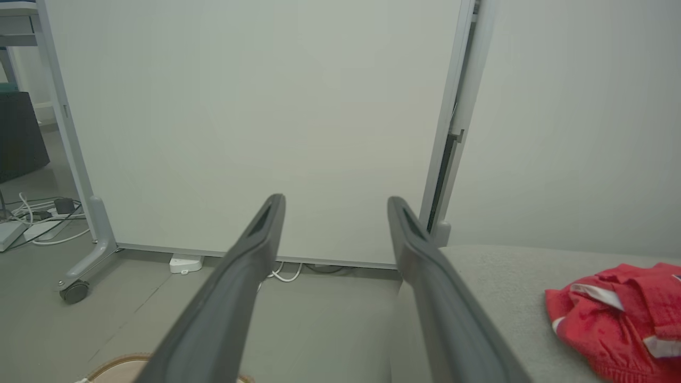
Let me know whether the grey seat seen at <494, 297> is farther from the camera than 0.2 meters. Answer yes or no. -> yes
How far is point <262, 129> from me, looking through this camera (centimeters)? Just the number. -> 65.4
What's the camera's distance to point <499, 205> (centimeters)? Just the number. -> 70.5
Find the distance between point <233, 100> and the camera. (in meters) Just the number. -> 0.628
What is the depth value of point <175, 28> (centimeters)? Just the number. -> 57.1
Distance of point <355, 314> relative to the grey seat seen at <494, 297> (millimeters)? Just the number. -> 472
